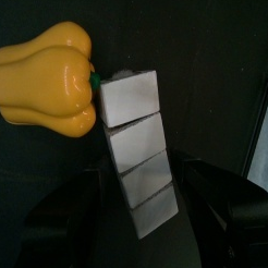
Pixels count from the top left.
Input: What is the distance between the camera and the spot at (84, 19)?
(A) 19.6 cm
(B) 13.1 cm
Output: B
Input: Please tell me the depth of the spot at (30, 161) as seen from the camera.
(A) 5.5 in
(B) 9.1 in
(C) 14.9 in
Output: A
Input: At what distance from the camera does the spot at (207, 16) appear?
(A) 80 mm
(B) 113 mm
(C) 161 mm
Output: C
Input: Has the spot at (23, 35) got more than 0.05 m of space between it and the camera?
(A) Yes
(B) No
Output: A
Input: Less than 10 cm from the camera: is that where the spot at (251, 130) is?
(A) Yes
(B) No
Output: B
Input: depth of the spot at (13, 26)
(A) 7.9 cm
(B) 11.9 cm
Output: B
